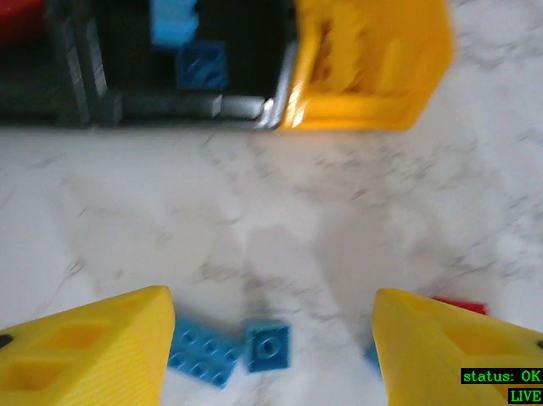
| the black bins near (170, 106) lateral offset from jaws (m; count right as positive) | -0.065 |
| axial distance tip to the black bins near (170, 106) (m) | 0.136 |
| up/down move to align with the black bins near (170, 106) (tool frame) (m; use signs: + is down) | -0.023 |
